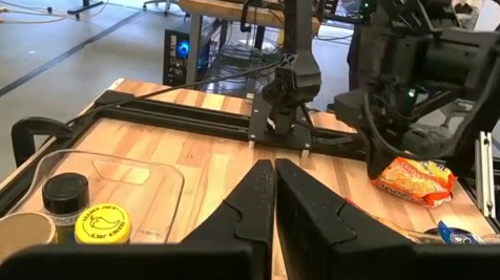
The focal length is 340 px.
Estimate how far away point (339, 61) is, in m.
3.72
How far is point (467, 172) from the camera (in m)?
0.65
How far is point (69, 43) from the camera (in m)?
3.30
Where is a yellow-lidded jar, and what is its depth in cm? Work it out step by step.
Location: (102, 225)
Edges: (75, 223), (130, 223)
Apparent size = 130 - 75 = 55 px
Actual size ~ 4.9 cm
Depth = focal length * actual size / apparent size = 340 * 4.9 / 55 = 30.3 cm
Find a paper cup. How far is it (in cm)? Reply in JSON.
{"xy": [14, 242], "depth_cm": 29.1}
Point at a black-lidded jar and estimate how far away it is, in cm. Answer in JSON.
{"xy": [66, 195], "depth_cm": 34.4}
